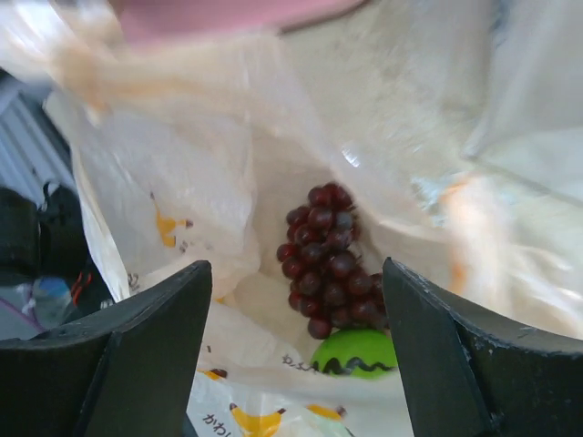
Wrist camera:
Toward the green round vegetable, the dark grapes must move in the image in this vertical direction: down.
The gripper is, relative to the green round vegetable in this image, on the left.
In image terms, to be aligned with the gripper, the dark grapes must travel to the left.
